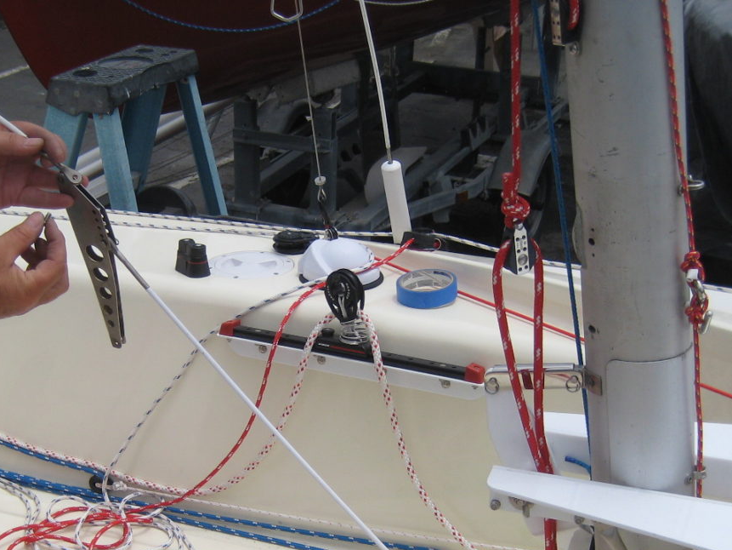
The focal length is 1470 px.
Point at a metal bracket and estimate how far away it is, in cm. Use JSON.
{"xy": [96, 249], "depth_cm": 191.3}
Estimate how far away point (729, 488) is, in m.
1.58
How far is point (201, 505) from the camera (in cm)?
256.1
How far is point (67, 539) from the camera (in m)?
2.50
